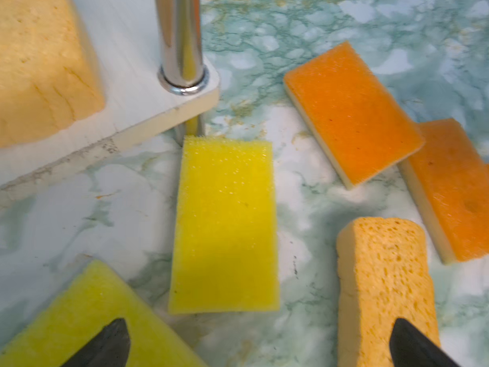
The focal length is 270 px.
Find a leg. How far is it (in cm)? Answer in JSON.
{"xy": [179, 22], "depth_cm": 12.9}
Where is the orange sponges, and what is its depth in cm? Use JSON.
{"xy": [459, 192], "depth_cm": 22.2}
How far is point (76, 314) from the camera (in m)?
0.147
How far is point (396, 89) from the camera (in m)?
0.293
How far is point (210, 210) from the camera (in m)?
0.183
